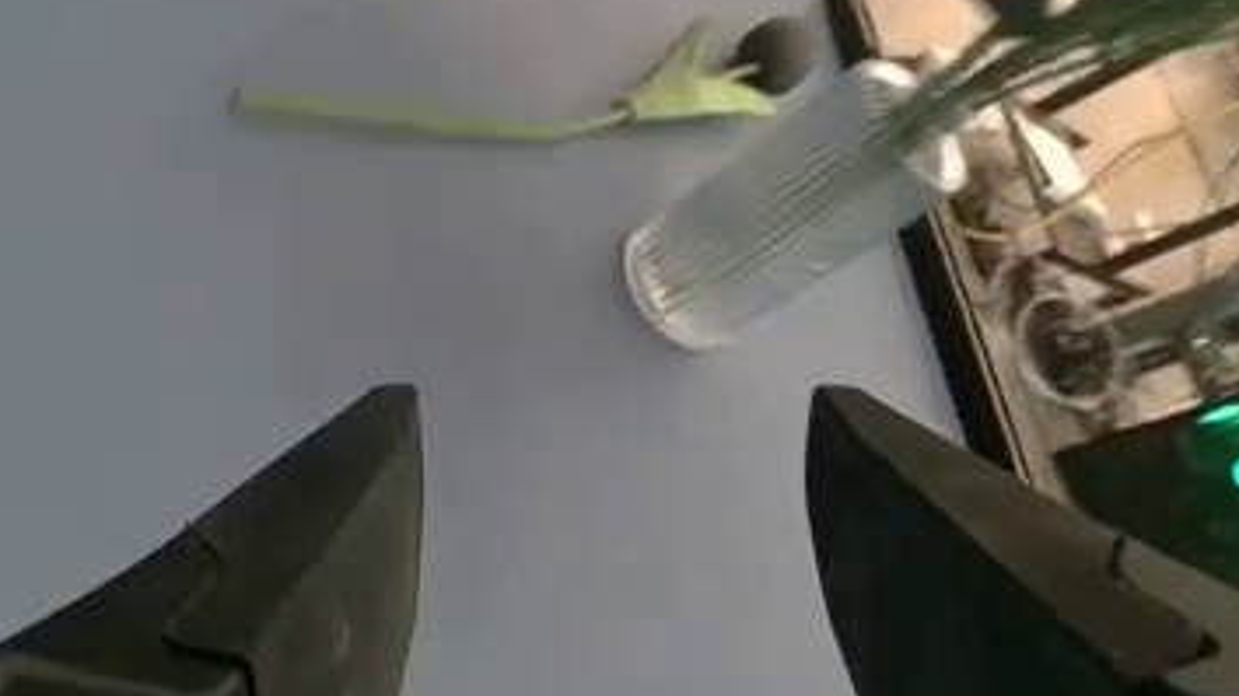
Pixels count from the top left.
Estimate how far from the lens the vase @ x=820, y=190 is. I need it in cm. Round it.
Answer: 37 centimetres
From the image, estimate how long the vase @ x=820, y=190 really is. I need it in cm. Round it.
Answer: 11 centimetres
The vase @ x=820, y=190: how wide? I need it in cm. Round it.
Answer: 5 centimetres
